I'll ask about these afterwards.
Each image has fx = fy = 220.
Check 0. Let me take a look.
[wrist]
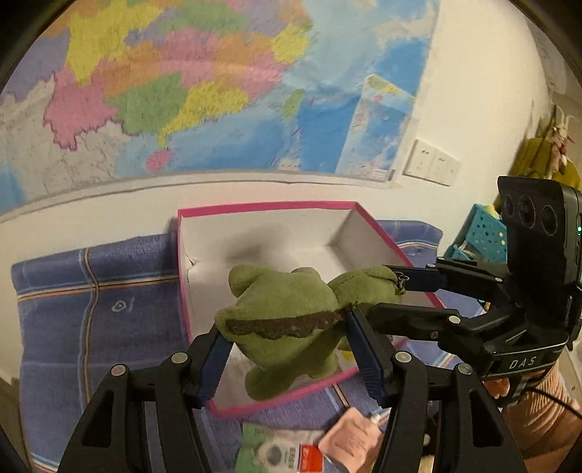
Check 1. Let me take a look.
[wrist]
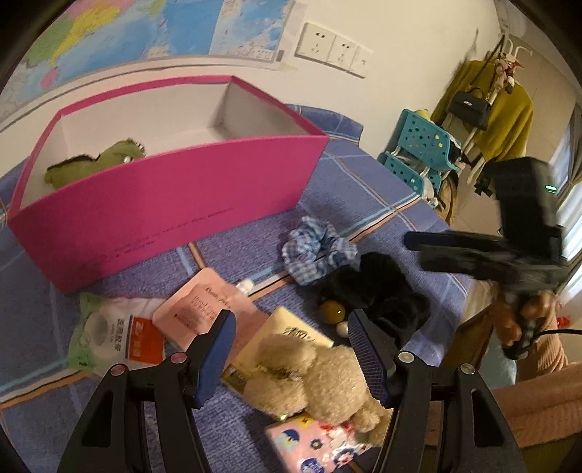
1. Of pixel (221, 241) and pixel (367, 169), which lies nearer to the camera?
pixel (221, 241)
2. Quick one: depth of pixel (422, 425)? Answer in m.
0.041
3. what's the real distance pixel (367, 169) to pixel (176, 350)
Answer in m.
0.455
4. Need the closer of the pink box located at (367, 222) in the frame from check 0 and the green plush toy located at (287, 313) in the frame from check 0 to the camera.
green plush toy
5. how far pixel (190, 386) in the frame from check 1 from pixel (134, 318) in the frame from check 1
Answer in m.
0.114
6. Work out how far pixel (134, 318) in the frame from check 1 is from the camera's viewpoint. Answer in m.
0.137
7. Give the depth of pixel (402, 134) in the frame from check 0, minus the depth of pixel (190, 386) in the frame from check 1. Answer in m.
0.282
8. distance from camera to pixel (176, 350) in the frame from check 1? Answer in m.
0.142
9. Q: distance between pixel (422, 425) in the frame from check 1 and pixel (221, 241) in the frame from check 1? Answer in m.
0.216
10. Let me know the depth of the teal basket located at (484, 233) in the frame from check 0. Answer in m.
0.658
